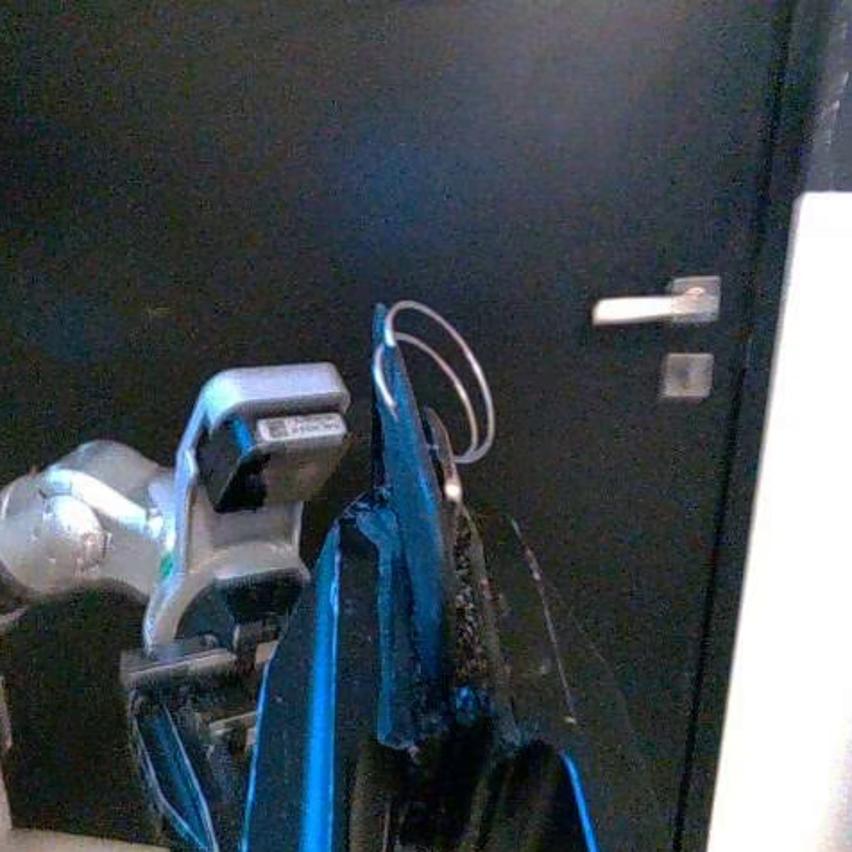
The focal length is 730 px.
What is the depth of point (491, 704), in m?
0.068
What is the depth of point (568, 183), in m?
0.828
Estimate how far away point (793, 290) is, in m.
0.798
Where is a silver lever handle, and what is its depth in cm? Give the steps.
Position in the image: (690, 303)
Endpoints: (598, 302), (718, 299)
Span in pixels = √((718 − 598)² + (302 − 299)²) = 120 px
Actual span ≈ 13.3 cm
Depth = focal length × actual span ÷ span in pixels = 730 × 13.3 ÷ 120 = 80.9 cm
